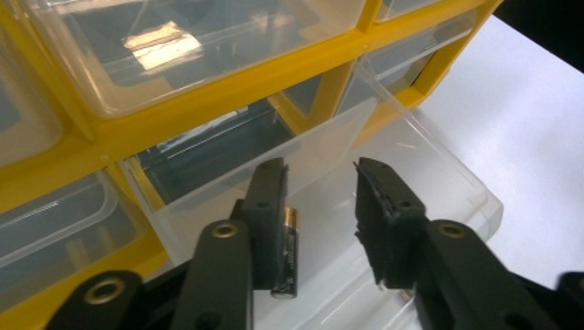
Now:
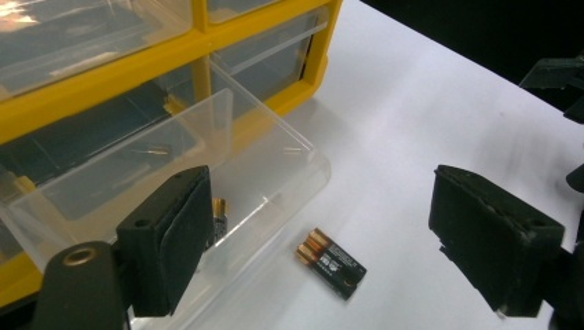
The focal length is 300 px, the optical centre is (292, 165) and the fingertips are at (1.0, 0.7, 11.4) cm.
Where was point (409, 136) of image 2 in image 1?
[523, 167]
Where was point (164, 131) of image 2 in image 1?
[301, 142]
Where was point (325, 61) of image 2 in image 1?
[447, 71]
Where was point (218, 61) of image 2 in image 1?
[367, 65]
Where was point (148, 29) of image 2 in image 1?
[303, 23]
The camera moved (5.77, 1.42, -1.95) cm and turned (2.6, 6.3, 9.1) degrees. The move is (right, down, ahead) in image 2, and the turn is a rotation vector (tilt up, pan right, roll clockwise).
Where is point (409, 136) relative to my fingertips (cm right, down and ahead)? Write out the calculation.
Match in image 1: (523, 167)
Lens distortion: small
Corrected for the turn = (523, 167) rotated by (-2.6, -6.3, -9.1) degrees = (473, 149)
Disparity in x = 473 - 409 = 64 px
Pixels from centre = 473 - 292 = 181 px
Depth = (focal length × move right - pixels from centre × move ahead) / disparity = (300 × 5.77 - 181 × (-1.95)) / 64 = (1731 - (-352.95)) / 64 = 2083.95 / 64 = 32.6 cm
Right of the camera = (x - centre x) × depth / focal length = (409 - 292) × 32.6 / 300 = 12.7 cm
Down from the camera = (y - centre y) × depth / focal length = (136 - 165) × 32.6 / 300 = -3.2 cm
From the fingertips = (right, down, depth) - fingertips = (12.7, -3.2, 32.6) - (1.0, 0.7, 11.4) = (11.7, -3.9, 21.2) cm
Would closing now pinch that exact spot? no
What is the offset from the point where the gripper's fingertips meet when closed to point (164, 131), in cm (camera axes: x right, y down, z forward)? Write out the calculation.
Match in image 1: (301, 142)
Lens distortion: small
Corrected for the turn = (301, 142) rotated by (-2.6, -6.3, -9.1) degrees = (265, 157)
Disparity in x = 265 - 164 = 101 px
Pixels from centre = 265 - 292 = -27 px
Depth = (focal length × move right - pixels from centre × move ahead) / disparity = (300 × 5.77 - (-27) × (-1.95)) / 101 = (1731 - 52.65) / 101 = 1678.35 / 101 = 16.6 cm
Right of the camera = (x - centre x) × depth / focal length = (164 - 292) × 16.6 / 300 = -7.1 cm
Down from the camera = (y - centre y) × depth / focal length = (131 - 165) × 16.6 / 300 = -1.9 cm
From the fingertips = (right, down, depth) - fingertips = (-7.1, -1.9, 16.6) - (1.0, 0.7, 11.4) = (-8.1, -2.6, 5.2) cm
Would closing now pinch that exact spot? no
